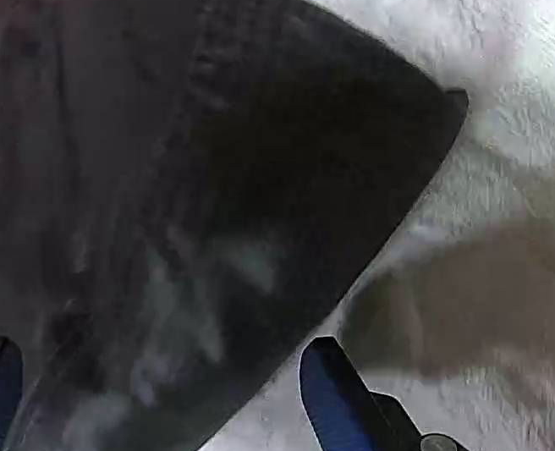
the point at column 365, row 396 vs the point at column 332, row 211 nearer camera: The point at column 365, row 396.
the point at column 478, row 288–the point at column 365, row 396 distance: 1.3 in.
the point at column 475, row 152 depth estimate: 4.2 in.
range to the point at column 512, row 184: 3.9 in.
